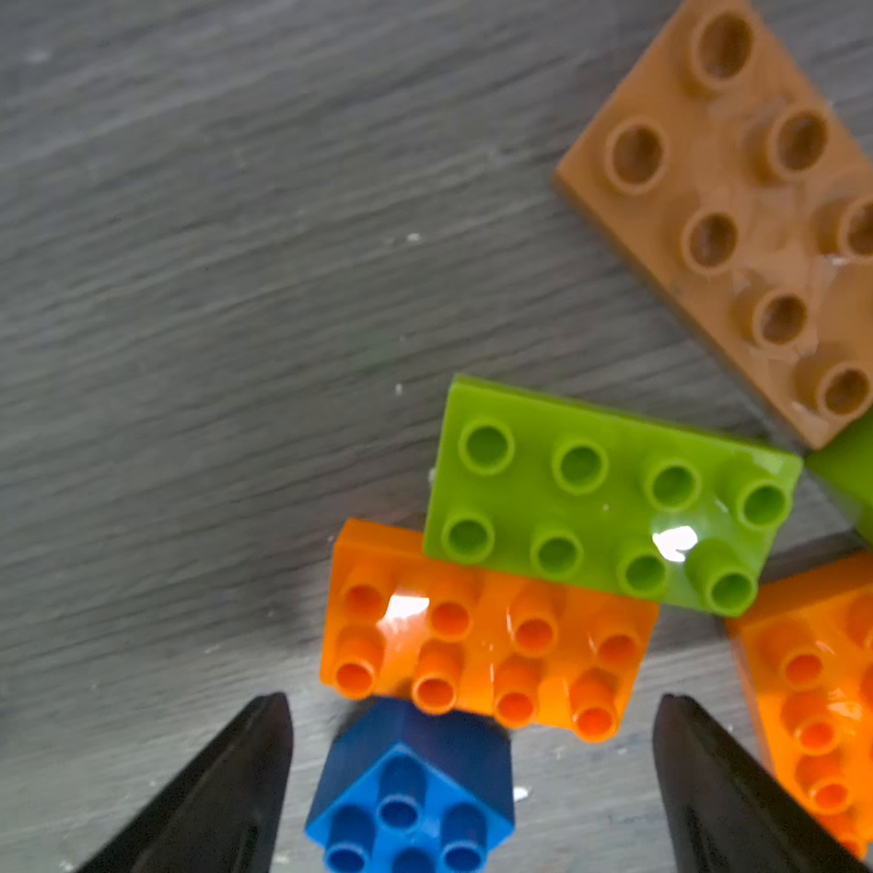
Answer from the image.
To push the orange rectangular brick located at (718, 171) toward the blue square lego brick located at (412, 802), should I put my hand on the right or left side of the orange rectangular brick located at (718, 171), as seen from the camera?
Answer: Right.
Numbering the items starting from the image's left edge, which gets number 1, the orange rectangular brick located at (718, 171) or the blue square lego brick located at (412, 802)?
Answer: The blue square lego brick.
